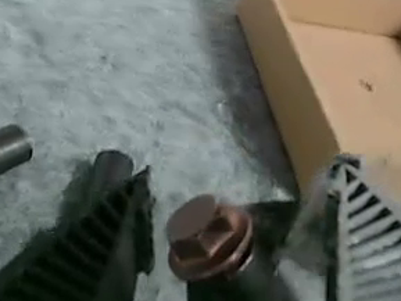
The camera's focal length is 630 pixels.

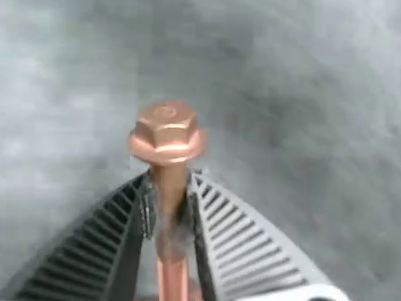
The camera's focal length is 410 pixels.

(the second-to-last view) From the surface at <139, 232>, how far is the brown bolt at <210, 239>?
About 0.018 m

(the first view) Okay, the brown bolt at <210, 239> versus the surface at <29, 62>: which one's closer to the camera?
The brown bolt at <210, 239>

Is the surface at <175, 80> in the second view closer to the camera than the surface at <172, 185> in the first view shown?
Yep

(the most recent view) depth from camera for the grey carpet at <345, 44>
About 0.156 m

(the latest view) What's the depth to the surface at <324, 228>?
About 0.162 m

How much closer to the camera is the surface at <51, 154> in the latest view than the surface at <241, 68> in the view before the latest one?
0.188 m

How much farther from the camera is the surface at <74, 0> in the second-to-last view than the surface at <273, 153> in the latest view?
0.188 m

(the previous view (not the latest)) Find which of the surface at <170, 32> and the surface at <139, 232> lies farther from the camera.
The surface at <170, 32>

